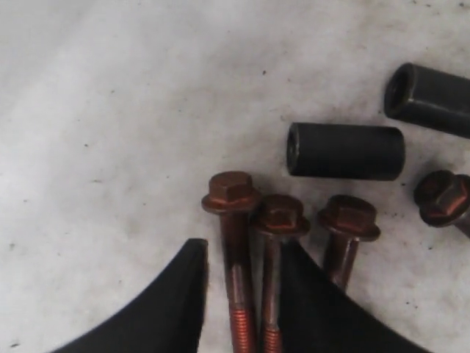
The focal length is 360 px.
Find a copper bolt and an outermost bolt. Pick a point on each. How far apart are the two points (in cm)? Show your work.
Copper bolt: pixel (280, 220), depth ≈ 11.4 cm
Outermost bolt: pixel (443, 191), depth ≈ 11.6 cm
Offset across the image ≈ 5.2 cm
Depth offset = 11.6 - 11.4 = 0.2 cm
Total distance = √(offset across the image² + depth offset²) = √(5.2² + 0.2²) = 5.2 cm
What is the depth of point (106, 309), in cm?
13.8
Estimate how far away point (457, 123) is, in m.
0.111
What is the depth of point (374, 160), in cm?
11.1
